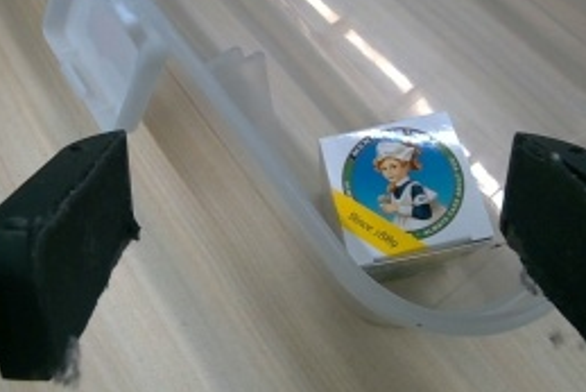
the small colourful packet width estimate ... 0.045 metres
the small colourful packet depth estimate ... 0.155 metres
